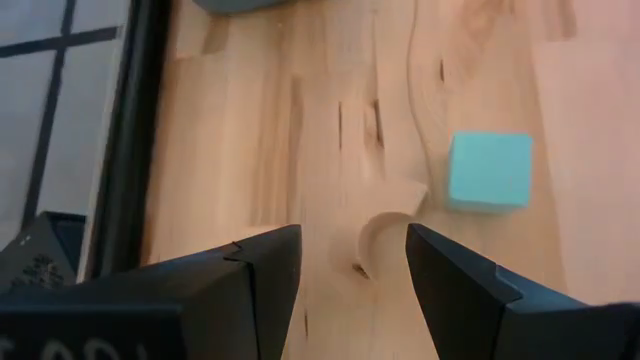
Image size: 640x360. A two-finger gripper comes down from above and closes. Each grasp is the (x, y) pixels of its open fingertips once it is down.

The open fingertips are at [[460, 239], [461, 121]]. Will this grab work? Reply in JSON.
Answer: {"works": true}

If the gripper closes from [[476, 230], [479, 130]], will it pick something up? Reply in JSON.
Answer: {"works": true}

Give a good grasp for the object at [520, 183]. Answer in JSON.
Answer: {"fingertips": [[420, 175], [543, 183]]}

